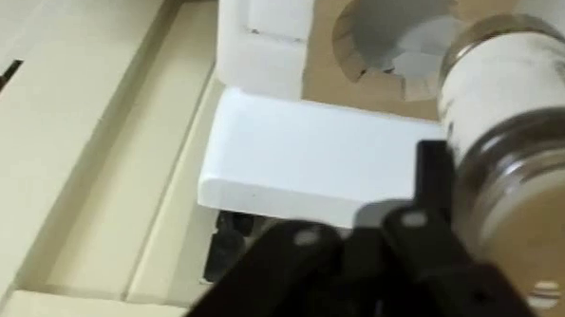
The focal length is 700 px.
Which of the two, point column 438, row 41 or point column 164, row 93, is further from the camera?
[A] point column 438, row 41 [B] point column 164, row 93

[B]

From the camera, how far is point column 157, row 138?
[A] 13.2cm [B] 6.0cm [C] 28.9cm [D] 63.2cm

[D]

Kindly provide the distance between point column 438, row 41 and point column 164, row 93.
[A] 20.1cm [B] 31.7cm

[B]

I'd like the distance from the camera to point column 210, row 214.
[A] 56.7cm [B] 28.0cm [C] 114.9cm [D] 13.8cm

[A]

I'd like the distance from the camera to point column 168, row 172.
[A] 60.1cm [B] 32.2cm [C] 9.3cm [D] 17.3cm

[A]

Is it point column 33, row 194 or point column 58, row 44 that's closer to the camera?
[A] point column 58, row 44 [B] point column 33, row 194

[B]

